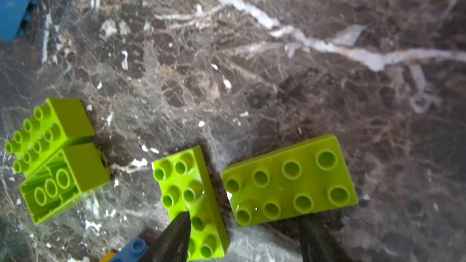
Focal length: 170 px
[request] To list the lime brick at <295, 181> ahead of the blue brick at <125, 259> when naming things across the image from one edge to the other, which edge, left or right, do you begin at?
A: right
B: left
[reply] A
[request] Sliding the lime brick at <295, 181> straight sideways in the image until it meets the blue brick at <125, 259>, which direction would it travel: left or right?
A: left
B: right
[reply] A
